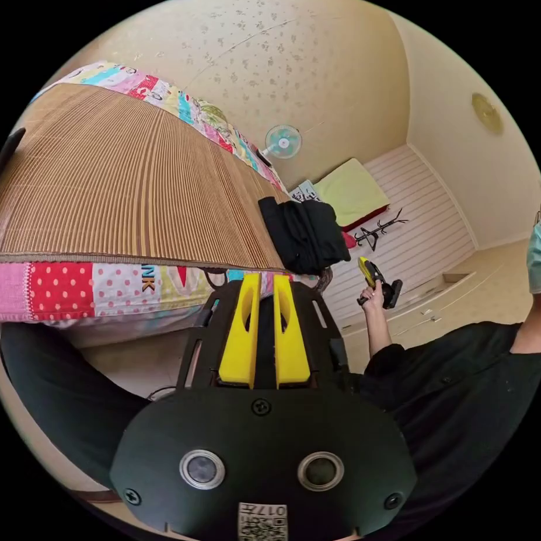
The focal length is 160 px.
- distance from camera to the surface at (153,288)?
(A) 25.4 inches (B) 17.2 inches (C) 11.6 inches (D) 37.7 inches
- C
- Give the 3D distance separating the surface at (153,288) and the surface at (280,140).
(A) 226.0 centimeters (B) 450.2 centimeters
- A
